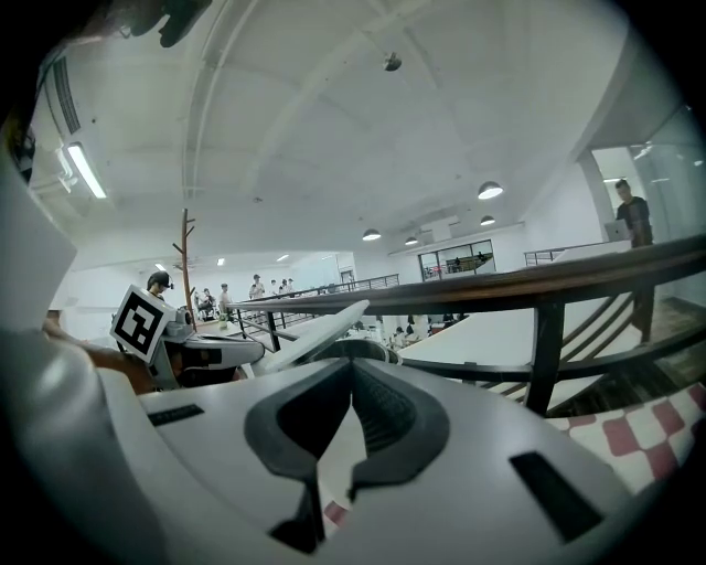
Which is closer to where the photo was taken from, the spot at <418, 194> or the spot at <244, 356>? Return JSON.
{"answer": "spot at <244, 356>"}

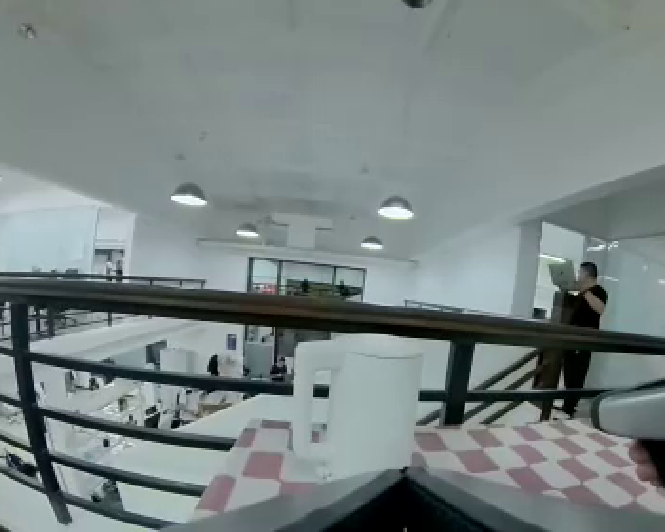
Which is closer to where the photo was taken from, the spot at <656, 401> or the spot at <369, 124>? Return JSON.
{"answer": "spot at <656, 401>"}

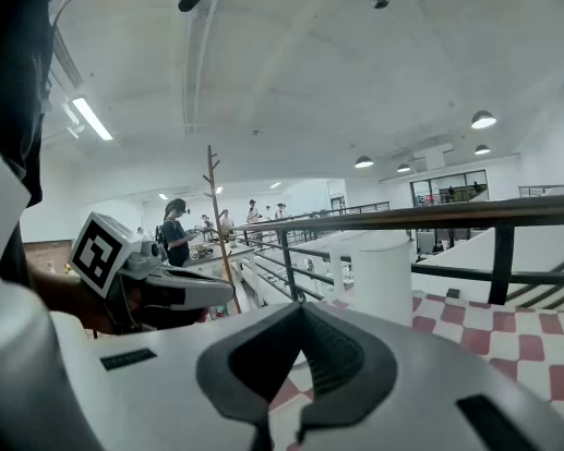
Which is closer to where the photo was taken from, the spot at <383, 229> or the spot at <368, 112>? Return JSON.
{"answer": "spot at <383, 229>"}

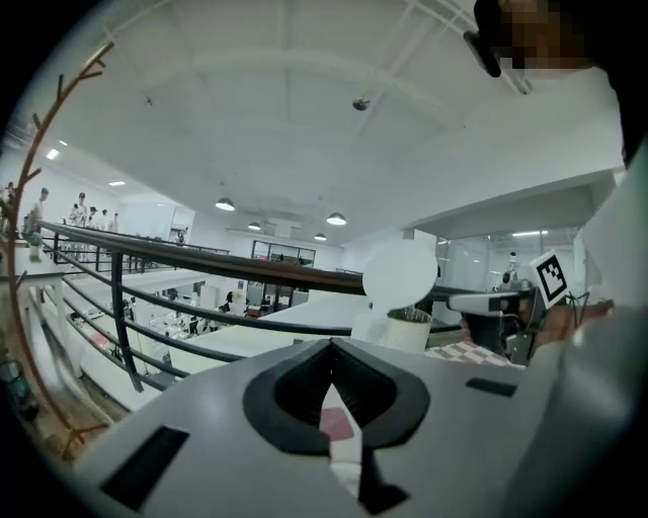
Which is closer to where the photo was taken from, the spot at <449, 255> or the spot at <415, 186>? Return JSON.
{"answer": "spot at <415, 186>"}

